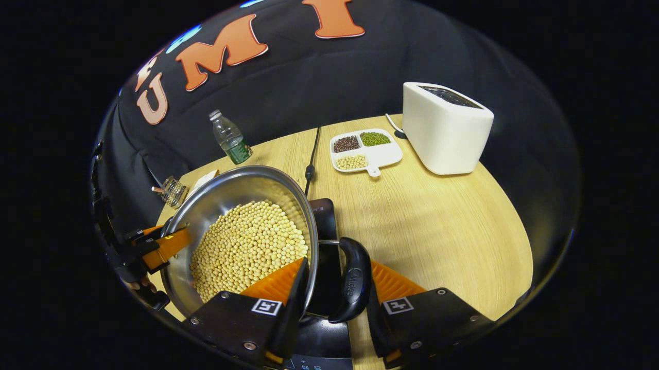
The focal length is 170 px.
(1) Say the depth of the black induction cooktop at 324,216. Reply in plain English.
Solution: Estimated at 0.204 metres.
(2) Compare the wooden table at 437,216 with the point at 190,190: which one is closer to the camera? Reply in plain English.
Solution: The wooden table at 437,216 is closer to the camera.
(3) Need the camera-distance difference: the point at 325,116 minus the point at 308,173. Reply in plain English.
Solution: 0.203 metres farther.
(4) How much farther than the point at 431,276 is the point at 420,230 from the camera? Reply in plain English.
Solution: 0.051 metres more distance.
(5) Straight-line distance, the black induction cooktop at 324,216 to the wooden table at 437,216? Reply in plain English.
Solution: I'd say 0.168 metres.
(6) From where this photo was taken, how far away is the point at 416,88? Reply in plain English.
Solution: 0.219 metres or so.
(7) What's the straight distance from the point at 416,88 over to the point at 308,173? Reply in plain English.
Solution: About 0.286 metres.
